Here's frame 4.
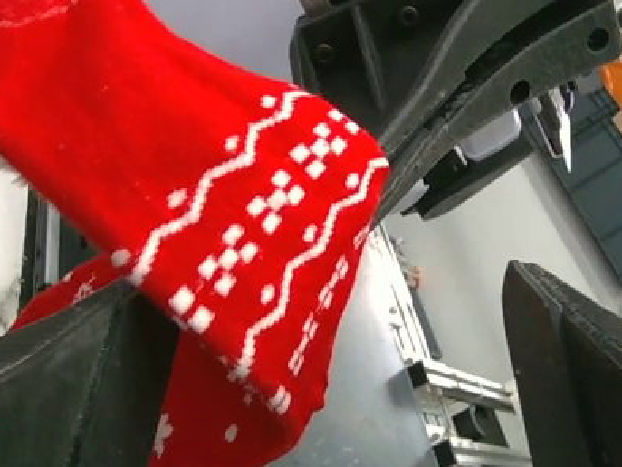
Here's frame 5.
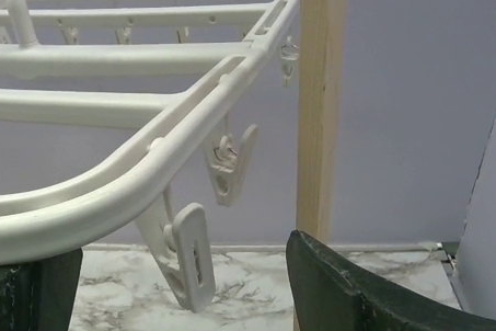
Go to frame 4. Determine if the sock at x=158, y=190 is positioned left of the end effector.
Yes.
